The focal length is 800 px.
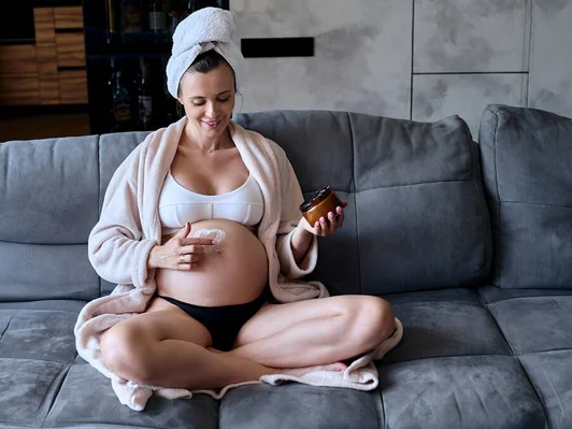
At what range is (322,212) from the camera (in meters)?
1.89

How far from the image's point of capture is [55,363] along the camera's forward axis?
1.90 metres

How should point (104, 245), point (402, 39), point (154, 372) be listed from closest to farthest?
point (154, 372)
point (104, 245)
point (402, 39)

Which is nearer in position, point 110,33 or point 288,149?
point 288,149

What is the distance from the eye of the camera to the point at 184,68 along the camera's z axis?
79.5 inches

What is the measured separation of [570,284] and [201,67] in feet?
3.97

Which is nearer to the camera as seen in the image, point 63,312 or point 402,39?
point 63,312

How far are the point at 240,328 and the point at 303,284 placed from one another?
242 millimetres

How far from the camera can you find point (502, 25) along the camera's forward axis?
3.37 metres

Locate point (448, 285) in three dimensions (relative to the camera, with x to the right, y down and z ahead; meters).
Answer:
(0.47, 0.21, 2.31)

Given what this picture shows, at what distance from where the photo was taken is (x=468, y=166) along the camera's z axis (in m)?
2.35

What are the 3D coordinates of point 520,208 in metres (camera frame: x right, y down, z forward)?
(0.68, -0.02, 2.31)

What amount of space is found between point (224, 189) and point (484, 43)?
1767mm

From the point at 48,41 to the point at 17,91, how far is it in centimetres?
48

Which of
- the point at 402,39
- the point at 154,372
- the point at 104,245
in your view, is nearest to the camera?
the point at 154,372

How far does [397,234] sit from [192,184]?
60 cm

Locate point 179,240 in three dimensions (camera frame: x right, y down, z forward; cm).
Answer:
(-26, 6, 193)

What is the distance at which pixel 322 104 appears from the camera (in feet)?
11.4

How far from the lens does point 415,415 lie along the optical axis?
66.6 inches

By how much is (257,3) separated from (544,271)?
1706 millimetres

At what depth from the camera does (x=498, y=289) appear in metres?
2.32

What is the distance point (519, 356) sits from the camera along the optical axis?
1.93m
